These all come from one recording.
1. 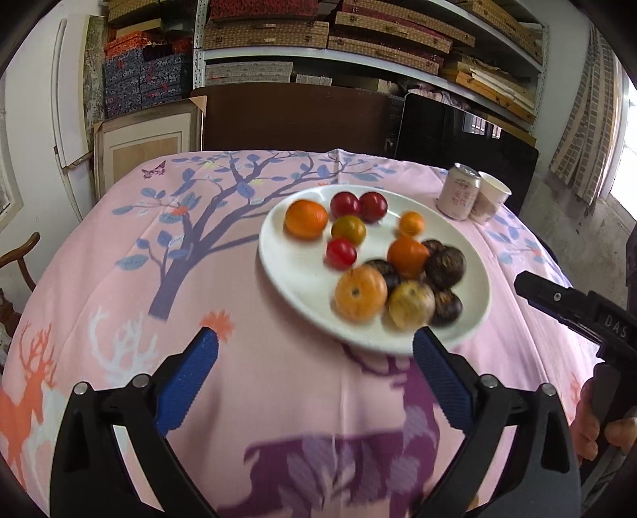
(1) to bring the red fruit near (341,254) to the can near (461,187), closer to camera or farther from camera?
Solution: farther
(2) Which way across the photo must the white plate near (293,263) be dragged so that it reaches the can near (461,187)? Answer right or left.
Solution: right
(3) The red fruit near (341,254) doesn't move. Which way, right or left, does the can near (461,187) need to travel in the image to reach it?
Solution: left
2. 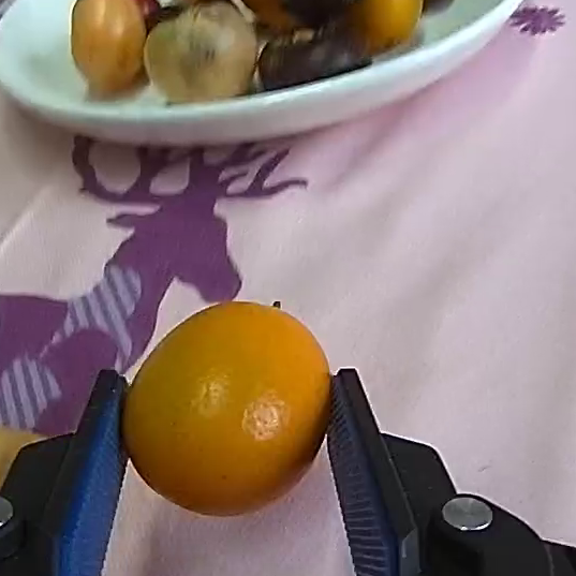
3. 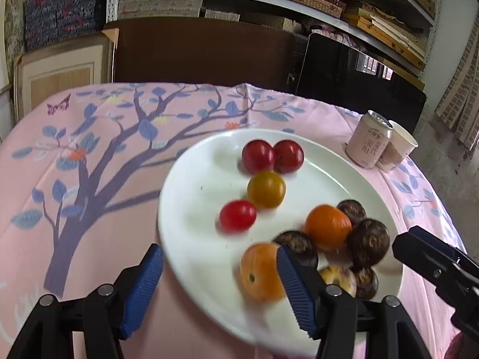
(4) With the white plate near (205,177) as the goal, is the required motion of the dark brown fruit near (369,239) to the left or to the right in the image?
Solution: left
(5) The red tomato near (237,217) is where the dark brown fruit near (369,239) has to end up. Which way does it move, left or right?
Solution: left
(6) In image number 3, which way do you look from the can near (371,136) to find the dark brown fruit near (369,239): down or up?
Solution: down
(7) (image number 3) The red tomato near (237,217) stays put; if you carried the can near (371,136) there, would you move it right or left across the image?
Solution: left
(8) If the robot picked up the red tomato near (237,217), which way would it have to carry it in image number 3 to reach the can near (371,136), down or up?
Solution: up
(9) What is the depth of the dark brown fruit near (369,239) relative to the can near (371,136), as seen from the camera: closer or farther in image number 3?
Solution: closer
